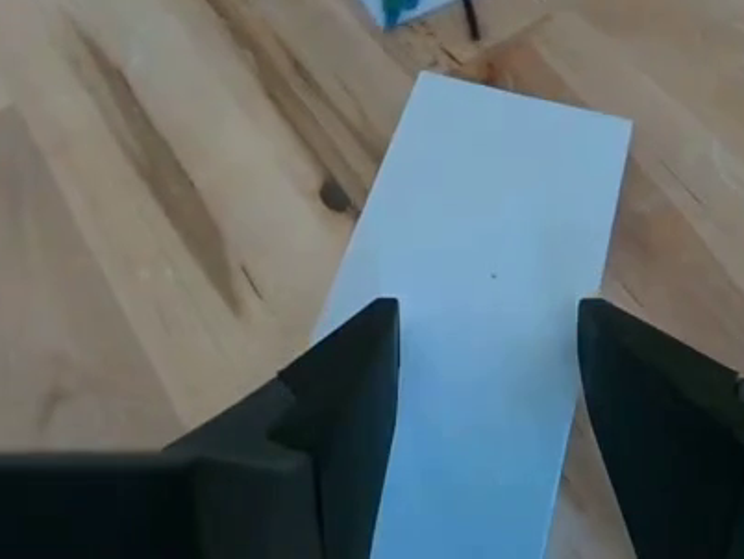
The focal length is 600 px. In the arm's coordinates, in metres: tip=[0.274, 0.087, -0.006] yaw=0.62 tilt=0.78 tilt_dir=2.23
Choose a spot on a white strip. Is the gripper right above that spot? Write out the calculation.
White strip: pixel (482, 236)
Spot straight below the gripper: (493, 341)
Offset right in the image ≈ -0.002 m
Offset up in the image ≈ 0.023 m
Image right, in the arm's axes = (cos(yaw), sin(yaw)) = (cos(0.62), sin(0.62)) = (0.814, 0.581)
Image up, in the arm's axes = (-sin(yaw), cos(yaw)) = (-0.581, 0.814)
Move = offset right × image right + offset up × image up = -0.002 × (0.814, 0.581) + 0.023 × (-0.581, 0.814) = (-0.015, 0.018) m
Goal = tip + move = (0.274, 0.087) + (-0.015, 0.018) = (0.259, 0.105) m
Distance to move = √((-0.015)² + 0.018²) = 0.023 m
Lined up (within 0.02 m)? 0.023 ≥ 0.02, so no
